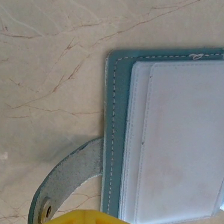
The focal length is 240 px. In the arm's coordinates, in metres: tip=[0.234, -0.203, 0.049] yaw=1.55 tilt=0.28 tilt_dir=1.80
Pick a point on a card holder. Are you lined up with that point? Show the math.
Card holder: at (188, 139)
Spot straight below the gripper: (69, 183)
Offset right in the image ≈ 0.060 m
Offset up in the image ≈ 0.020 m
Image right, in the arm's axes = (cos(yaw), sin(yaw)) = (cos(1.55), sin(1.55)) = (0.021, 1.000)
Image up, in the arm's axes = (-sin(yaw), cos(yaw)) = (-1.000, 0.021)
Move = offset right × image right + offset up × image up = 0.060 × (0.021, 1.000) + 0.020 × (-1.000, 0.021) = (-0.019, 0.060) m
Target = tip + move = (0.234, -0.203) + (-0.019, 0.060) = (0.215, -0.143) m
Length of the move = √((-0.019)² + 0.060²) = 0.063 m
Lined up (within 0.02 m)? 0.063 ≥ 0.02, so no
